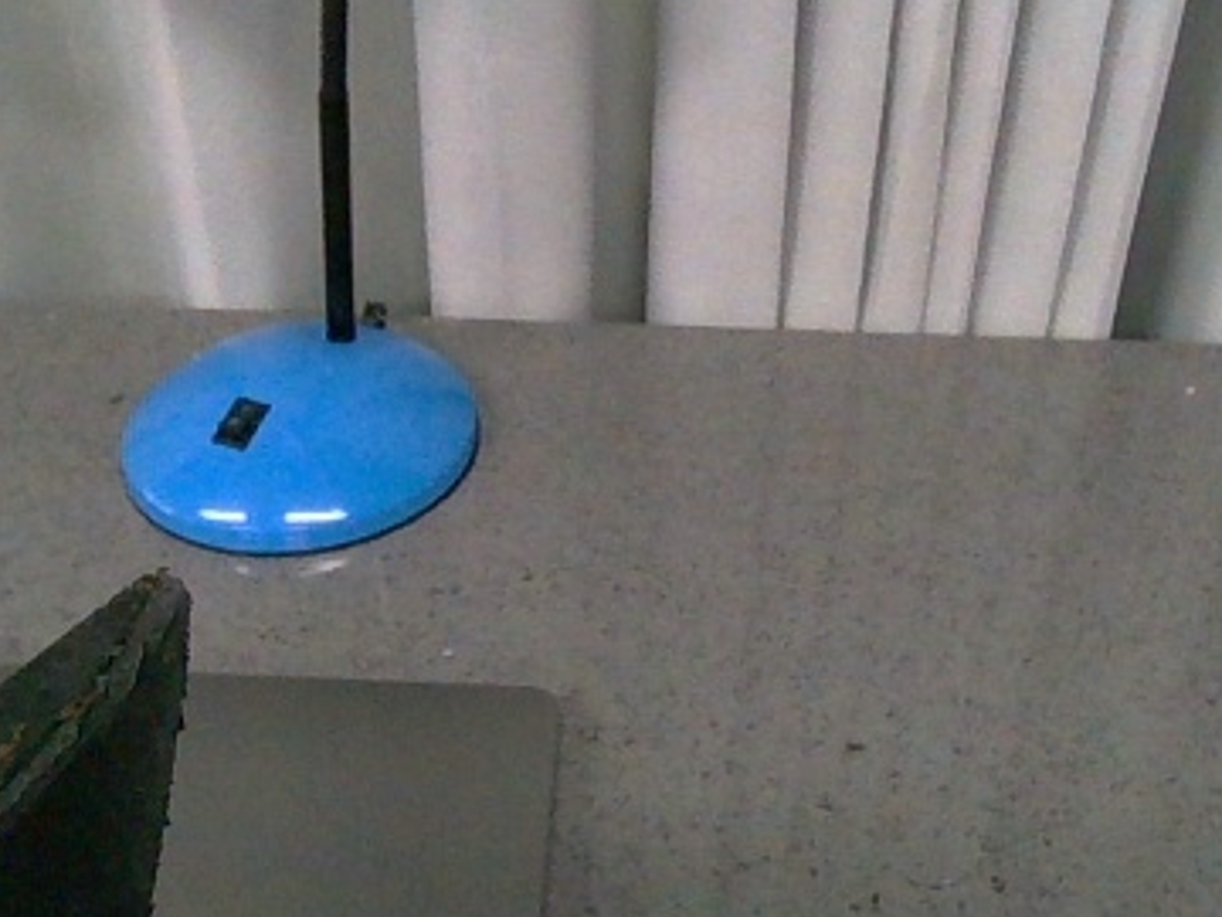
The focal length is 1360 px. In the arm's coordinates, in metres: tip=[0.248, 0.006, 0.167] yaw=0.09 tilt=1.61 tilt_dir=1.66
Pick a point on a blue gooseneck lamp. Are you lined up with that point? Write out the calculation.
Blue gooseneck lamp: at (297, 439)
Spot straight below the gripper: below the image
Gap right in the image ≈ -0.131 m
Gap up in the image ≈ 0.353 m
Image right, in the arm's axes = (cos(yaw), sin(yaw)) = (cos(0.09), sin(0.09)) = (0.996, 0.090)
Image up, in the arm's axes = (-sin(yaw), cos(yaw)) = (-0.090, 0.996)
Move = gap right · image right + gap up · image up = -0.131 · (0.996, 0.090) + 0.353 · (-0.090, 0.996) = (-0.162, 0.340) m
New position = tip + move = (0.248, 0.006) + (-0.162, 0.340) = (0.086, 0.346) m
Distance to move = √((-0.162)² + 0.340²) = 0.377 m
Lined up (within 0.02 m)? 0.377 ≥ 0.02, so no
